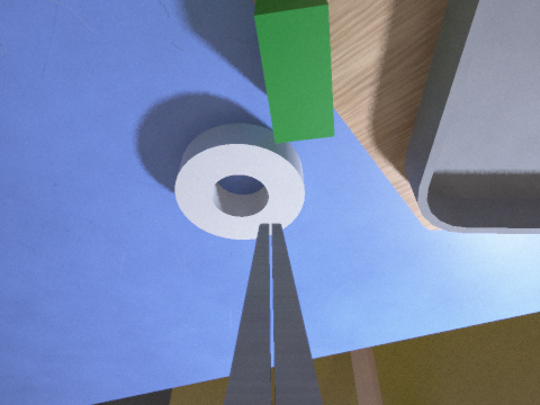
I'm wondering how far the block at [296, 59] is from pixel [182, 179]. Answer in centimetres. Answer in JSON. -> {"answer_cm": 9.6}
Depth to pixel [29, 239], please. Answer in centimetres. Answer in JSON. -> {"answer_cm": 28.0}
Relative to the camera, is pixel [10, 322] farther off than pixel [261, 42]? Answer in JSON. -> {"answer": true}
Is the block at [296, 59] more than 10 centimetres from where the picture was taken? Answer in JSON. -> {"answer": true}
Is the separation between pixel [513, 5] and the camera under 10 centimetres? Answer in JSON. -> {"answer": false}
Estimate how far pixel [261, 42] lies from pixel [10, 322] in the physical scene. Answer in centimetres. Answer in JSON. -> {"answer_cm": 34.2}
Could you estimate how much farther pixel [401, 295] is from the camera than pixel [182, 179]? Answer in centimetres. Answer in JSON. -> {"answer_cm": 10.7}
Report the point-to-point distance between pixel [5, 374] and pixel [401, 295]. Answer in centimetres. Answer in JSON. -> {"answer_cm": 39.8}
